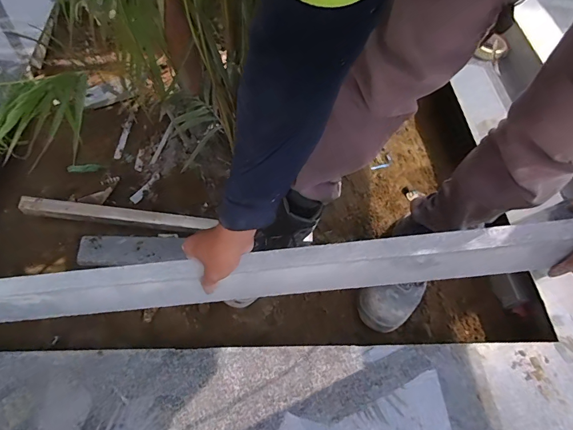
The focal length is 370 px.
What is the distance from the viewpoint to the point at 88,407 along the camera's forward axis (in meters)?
0.54

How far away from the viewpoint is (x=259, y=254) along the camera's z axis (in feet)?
1.72

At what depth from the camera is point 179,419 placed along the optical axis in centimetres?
55.6

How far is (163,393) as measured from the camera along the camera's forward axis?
1.875 ft

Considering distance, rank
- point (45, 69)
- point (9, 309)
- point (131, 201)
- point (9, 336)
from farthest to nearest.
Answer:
point (45, 69), point (131, 201), point (9, 336), point (9, 309)

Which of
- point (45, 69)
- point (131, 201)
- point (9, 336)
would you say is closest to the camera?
point (9, 336)

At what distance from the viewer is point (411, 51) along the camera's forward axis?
421mm

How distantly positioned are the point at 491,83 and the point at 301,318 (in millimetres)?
820

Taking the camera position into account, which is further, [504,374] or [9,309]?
[504,374]

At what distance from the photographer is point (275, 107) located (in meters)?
0.33

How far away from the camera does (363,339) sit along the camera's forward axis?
75.3 centimetres

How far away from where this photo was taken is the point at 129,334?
0.68 metres

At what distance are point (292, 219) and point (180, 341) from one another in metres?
0.32

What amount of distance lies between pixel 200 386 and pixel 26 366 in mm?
277

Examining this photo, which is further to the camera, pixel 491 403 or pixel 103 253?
pixel 103 253

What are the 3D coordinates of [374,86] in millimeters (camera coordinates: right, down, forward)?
(104, -153, 453)

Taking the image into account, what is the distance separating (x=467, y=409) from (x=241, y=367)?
14.89 inches

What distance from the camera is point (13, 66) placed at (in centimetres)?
88.1

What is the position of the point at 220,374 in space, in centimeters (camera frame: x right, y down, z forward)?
(-10.7, 25.8, 59.6)

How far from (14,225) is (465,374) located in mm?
920

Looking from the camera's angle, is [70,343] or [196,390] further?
[70,343]

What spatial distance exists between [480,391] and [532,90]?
1.595 ft

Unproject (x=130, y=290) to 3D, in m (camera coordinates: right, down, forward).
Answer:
(-0.234, 0.113, 0.540)
